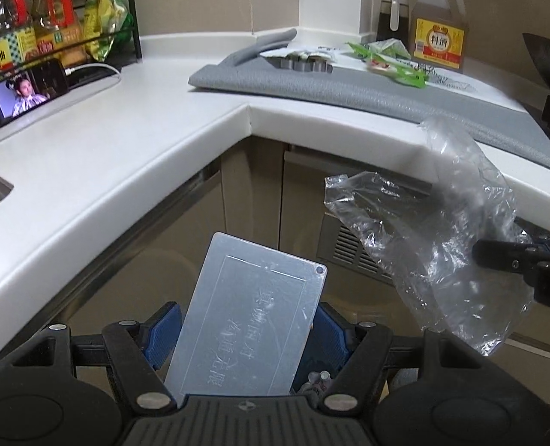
* **the point at (116,37) ↔ the point at (102,310) distance (centimetres):** 60
* **est. distance the point at (128,355) to the point at (360,126) (centimetres):** 30
* **the point at (111,212)-to-point at (116,37) depth gap (centimetres):** 33
* **camera depth of the point at (360,126) (centimetres):** 31
* **distance from camera to the point at (276,318) (centimetres):** 13
